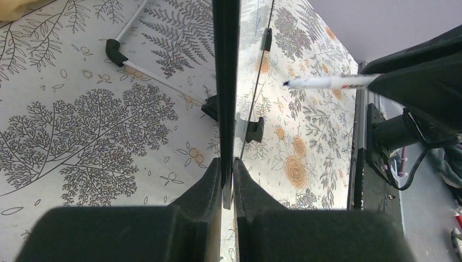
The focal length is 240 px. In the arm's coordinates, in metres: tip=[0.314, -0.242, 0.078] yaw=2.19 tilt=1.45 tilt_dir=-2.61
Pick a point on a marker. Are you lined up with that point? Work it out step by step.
Marker: pixel (353, 81)
Going straight down, the gripper lands at: (182, 190)
Gap right in the image ≈ 0.062 m
Gap up in the image ≈ 0.055 m
Image right, in the arm's axes = (cos(yaw), sin(yaw)) = (cos(2.19), sin(2.19)) = (-0.580, 0.814)
Image up, in the arm's axes = (-sin(yaw), cos(yaw)) = (-0.814, -0.580)
Move = gap right × image right + gap up × image up = 0.062 × (-0.580, 0.814) + 0.055 × (-0.814, -0.580) = (-0.081, 0.019) m
Goal = tip + move = (0.314, -0.242) + (-0.081, 0.019) = (0.233, -0.223) m
Distance to move = √((-0.081)² + 0.019²) = 0.083 m
Lined up (within 0.02 m)? 0.083 ≥ 0.02, so no
